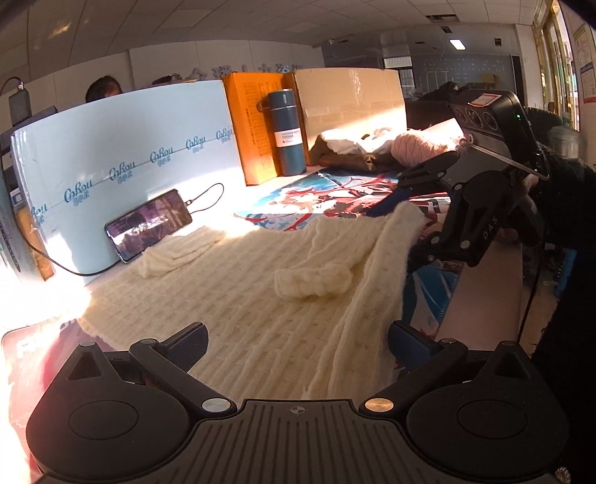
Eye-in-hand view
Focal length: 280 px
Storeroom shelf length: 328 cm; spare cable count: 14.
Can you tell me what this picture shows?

A cream knitted garment lies on a table in front of some boxes, a phone and a dark flask, with black gripper jaws in the foreground and another gripper device at the right.

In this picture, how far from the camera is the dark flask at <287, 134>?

632mm.

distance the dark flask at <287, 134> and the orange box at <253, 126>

84mm.

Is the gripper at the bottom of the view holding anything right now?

No, its jaws are open and don't appear to be holding anything, though they are close to the cream knit garment.

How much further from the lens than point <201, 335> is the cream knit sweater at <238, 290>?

119mm.

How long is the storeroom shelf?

328 cm

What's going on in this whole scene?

A cream knitted garment is spread on a sunlit table, with one black gripper in the foreground and another at the right near the garment's edge. Behind it, a phone with a cable leans against a pale box with blue lettering, beside an orange box, a cardboard box and a dark flask. The top of someone's head shows behind the boxes, and the room has a tiled ceiling.

